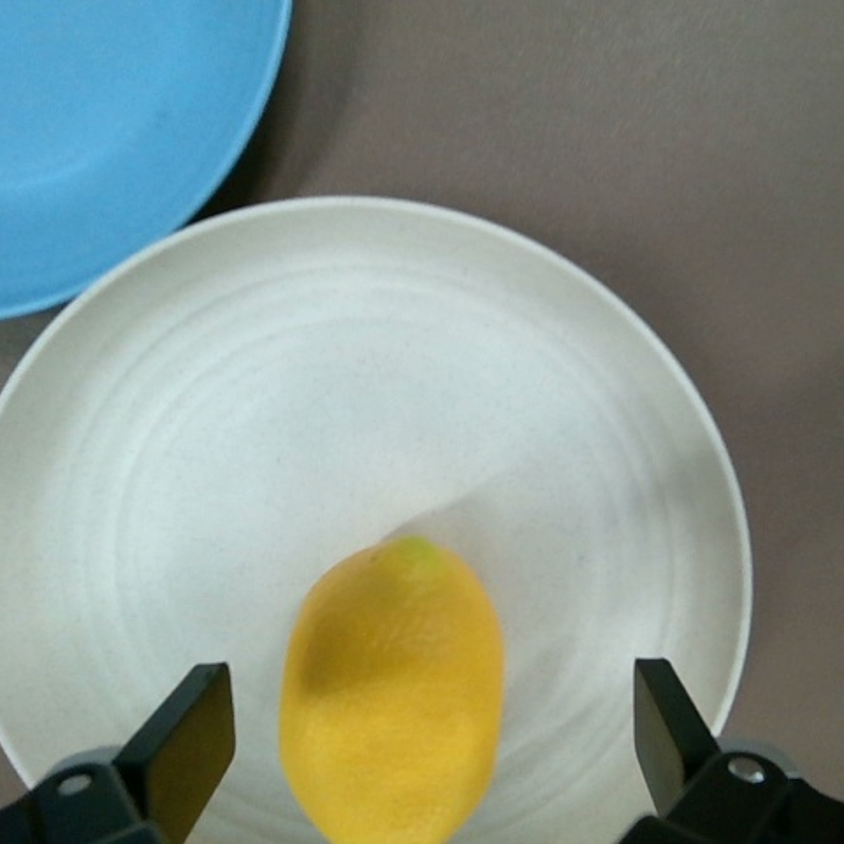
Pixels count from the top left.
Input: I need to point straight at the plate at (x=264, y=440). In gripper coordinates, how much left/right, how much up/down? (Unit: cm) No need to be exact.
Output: 5cm to the left, 5cm up
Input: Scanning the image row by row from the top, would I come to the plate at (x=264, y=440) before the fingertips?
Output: yes
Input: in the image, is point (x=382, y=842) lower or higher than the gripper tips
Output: lower
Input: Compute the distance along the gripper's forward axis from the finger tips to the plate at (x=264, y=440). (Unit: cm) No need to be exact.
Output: 4cm
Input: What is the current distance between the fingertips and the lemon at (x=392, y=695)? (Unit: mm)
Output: 11mm
